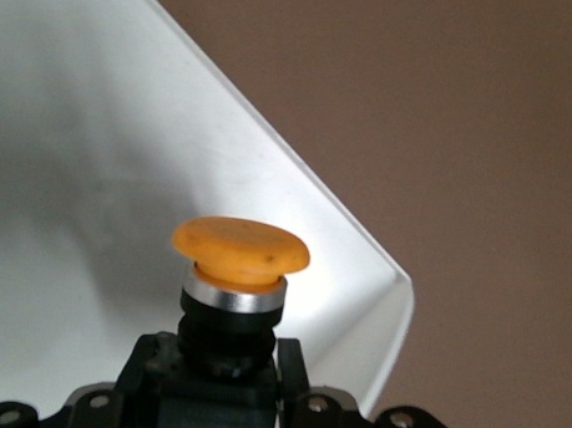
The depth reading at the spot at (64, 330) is 220 millimeters.
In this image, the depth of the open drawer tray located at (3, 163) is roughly 203 millimeters.
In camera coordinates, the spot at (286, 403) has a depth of 124 millimeters.
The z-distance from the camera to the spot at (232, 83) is 230 millimeters.
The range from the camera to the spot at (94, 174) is 212 millimeters.
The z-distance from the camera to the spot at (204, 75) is 219 millimeters.
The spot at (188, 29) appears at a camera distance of 224 millimeters.
